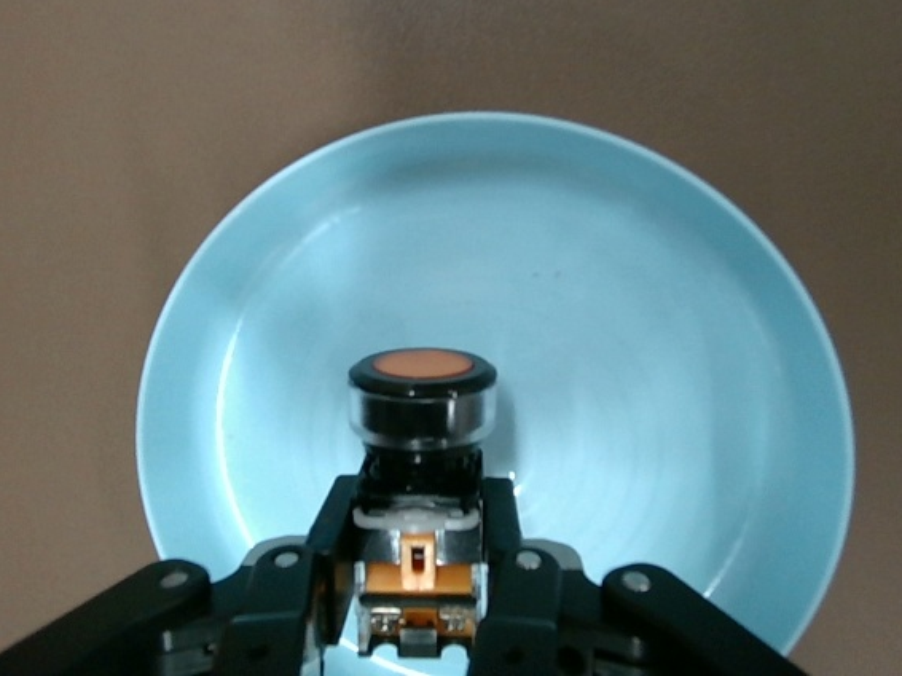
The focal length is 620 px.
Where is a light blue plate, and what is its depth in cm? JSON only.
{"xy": [673, 432], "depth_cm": 16.7}
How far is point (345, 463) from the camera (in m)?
0.176
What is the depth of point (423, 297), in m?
0.165
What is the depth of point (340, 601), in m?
0.129
